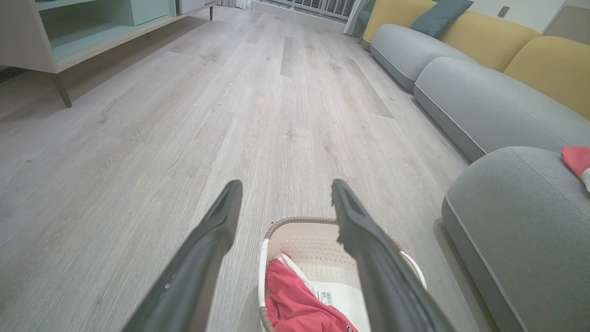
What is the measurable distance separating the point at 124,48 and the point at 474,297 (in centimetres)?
206.5

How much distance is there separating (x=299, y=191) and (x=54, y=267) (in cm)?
62.8

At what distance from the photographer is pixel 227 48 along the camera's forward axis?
179.6 centimetres

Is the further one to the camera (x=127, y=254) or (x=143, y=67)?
(x=143, y=67)

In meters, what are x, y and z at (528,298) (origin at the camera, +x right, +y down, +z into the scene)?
(0.495, 0.294, 0.435)

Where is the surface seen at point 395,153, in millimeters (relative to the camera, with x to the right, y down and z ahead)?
(501, -23, 1088)

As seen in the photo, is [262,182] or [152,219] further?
[262,182]

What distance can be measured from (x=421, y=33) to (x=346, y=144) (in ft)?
6.740

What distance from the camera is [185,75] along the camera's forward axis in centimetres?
125.4

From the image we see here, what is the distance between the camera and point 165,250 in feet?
1.732

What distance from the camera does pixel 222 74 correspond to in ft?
4.506

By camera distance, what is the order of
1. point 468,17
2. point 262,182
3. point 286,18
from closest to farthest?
point 262,182 → point 468,17 → point 286,18

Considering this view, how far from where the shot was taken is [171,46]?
1.576 meters

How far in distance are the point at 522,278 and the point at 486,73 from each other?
1316 mm

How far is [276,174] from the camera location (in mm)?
800

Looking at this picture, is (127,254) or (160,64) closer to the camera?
(127,254)

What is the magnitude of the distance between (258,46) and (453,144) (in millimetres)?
1725

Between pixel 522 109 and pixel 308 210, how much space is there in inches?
42.22

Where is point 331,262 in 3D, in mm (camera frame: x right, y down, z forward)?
(99, 264, 566)

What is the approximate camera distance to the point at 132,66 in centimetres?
122.2

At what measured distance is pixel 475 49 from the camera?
194.3 cm

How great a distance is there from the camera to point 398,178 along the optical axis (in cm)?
94.2

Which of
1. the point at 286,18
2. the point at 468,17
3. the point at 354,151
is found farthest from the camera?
the point at 286,18
